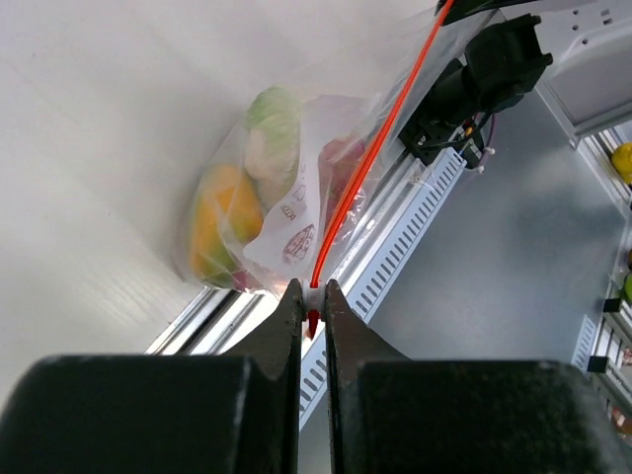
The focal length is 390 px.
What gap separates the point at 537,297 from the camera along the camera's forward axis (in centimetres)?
58.1

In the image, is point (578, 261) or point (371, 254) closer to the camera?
point (371, 254)

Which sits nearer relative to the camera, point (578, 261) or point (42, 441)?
point (42, 441)

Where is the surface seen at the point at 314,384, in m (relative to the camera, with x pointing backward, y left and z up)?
(-0.379, 0.005, -0.143)

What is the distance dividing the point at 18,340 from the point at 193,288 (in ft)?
0.419

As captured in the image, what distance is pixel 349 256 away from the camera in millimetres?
427

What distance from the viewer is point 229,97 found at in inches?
15.56

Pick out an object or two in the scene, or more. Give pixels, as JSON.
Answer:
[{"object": "yellow-orange fruit", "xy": [219, 213]}]

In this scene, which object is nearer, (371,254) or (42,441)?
(42,441)

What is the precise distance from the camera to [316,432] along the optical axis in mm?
372

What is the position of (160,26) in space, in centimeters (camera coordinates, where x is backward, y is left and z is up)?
(-37.4, 15.6, 20.9)

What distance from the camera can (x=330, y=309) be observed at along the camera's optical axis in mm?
111

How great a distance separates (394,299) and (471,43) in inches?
12.31

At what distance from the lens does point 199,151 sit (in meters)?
0.369

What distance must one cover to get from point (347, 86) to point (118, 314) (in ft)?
1.175

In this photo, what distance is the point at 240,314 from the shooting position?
35.7cm

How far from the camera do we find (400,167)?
49.2 cm

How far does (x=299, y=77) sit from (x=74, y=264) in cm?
30.2
